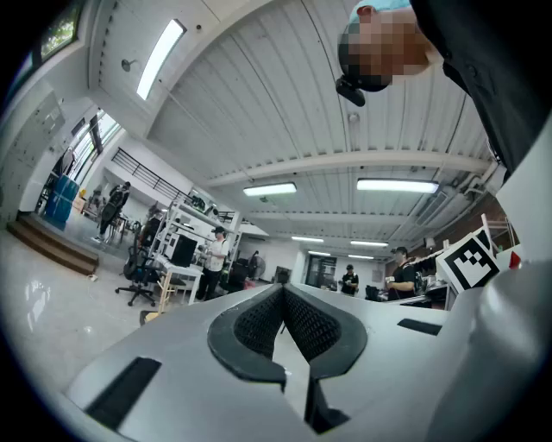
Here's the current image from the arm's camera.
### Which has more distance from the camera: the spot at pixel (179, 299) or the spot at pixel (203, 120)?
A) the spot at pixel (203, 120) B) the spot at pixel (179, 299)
B

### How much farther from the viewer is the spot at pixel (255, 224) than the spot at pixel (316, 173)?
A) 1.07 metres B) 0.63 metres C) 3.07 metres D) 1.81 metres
C

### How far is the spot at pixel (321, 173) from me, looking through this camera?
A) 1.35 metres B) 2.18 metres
B

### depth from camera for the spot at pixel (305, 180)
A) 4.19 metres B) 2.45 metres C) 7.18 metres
B

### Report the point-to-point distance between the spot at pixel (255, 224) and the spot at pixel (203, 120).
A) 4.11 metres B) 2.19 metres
A

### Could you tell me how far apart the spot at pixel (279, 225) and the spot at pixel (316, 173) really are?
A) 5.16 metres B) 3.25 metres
B

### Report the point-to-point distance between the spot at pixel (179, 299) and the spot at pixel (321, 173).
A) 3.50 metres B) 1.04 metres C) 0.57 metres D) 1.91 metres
A

